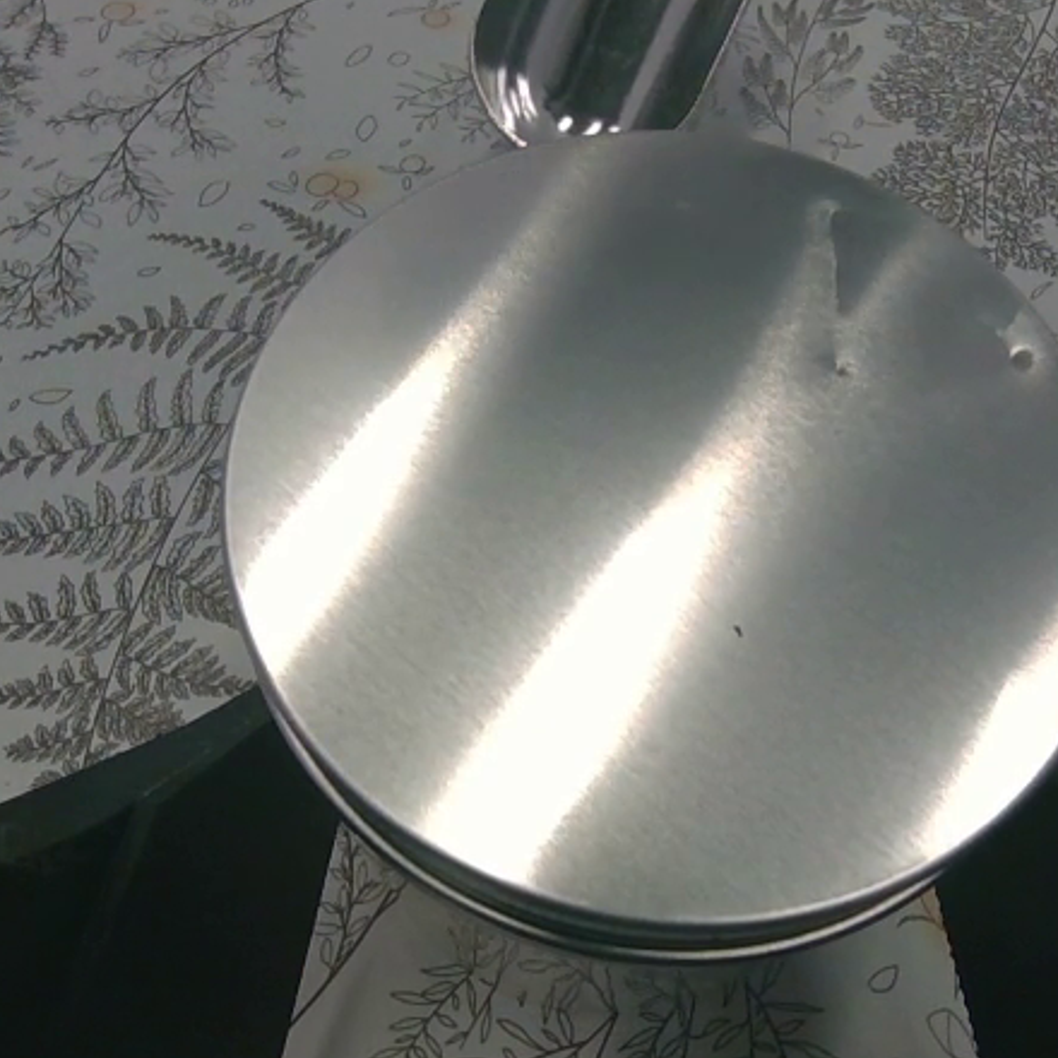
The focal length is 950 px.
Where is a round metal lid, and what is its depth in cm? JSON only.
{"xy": [676, 532], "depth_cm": 8.4}
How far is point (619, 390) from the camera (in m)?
0.09
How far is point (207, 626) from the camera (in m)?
0.18
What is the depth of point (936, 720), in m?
0.08
